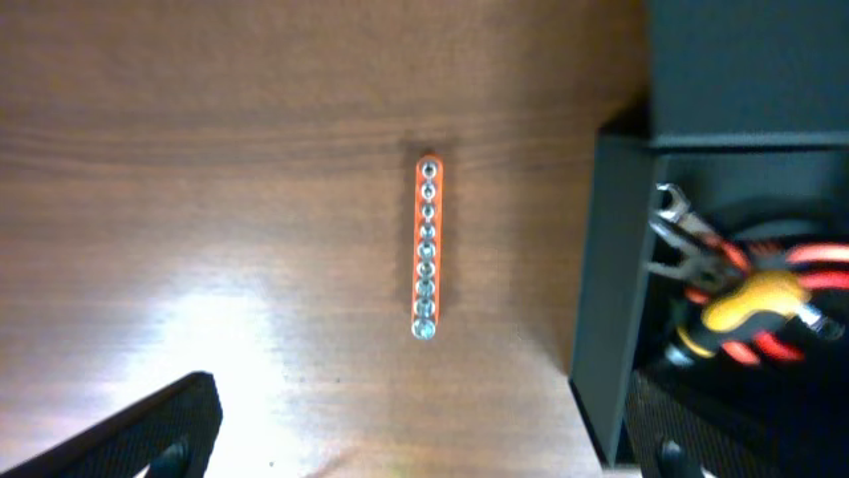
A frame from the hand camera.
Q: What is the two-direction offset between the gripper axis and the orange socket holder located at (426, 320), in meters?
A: 0.001m right and 0.103m down
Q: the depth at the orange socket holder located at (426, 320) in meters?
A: about 0.289m
